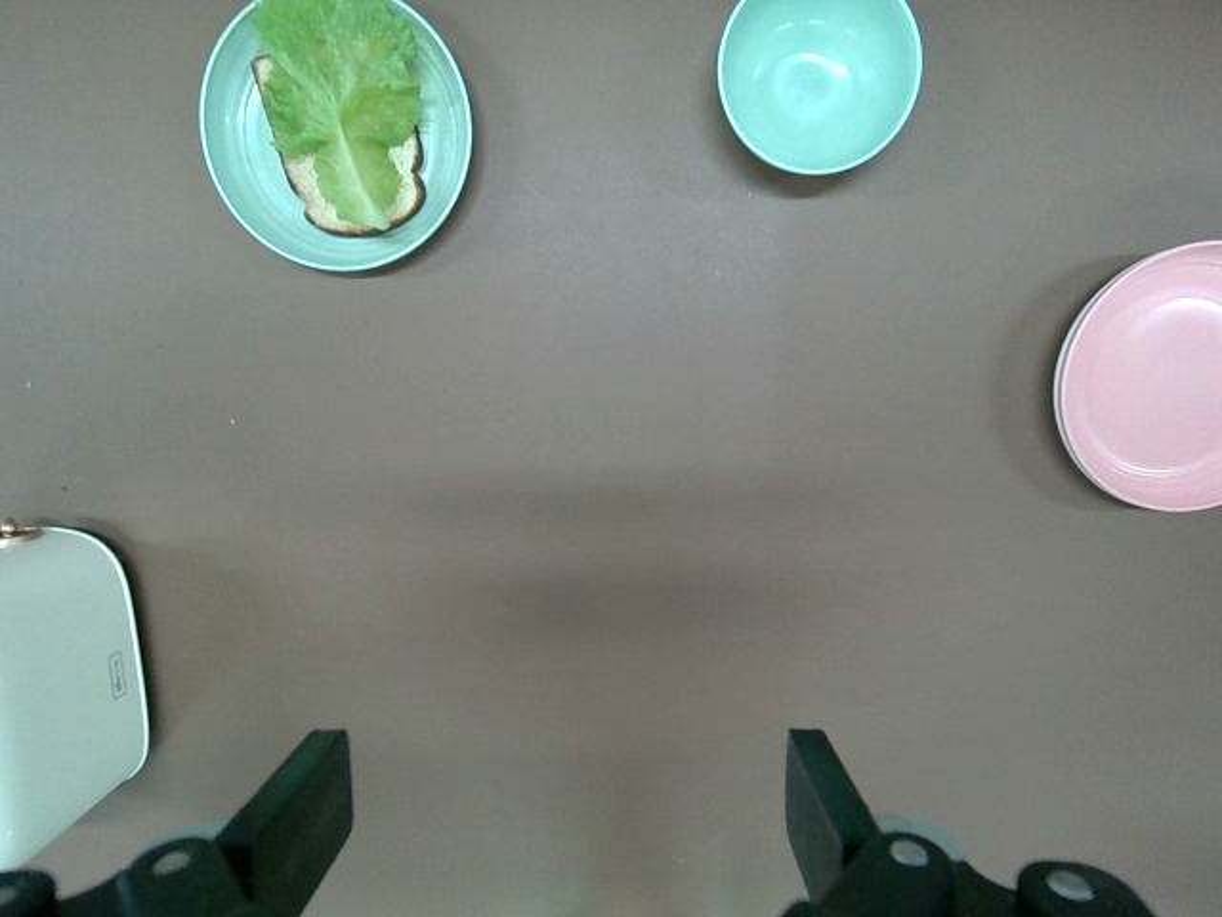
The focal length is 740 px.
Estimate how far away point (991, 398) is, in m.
0.570
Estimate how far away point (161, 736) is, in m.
0.654
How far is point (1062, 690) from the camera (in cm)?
61.1
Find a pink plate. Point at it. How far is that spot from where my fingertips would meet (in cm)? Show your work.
Where the fingertips would meet: pixel (570, 746), depth: about 16.4 cm
Pink plate: pixel (1150, 375), depth: about 55.2 cm
Forward = object depth - fingertip depth = 55.2 - 16.4 = 38.8 cm
Right of the fingertips: about 41.2 cm
Down from the fingertips: about -13.1 cm
Distance = sqrt(forward^2 + right^2 + down^2) = sqrt(38.8^2 + 41.2^2 + (-13.1)^2) = 58.1 cm
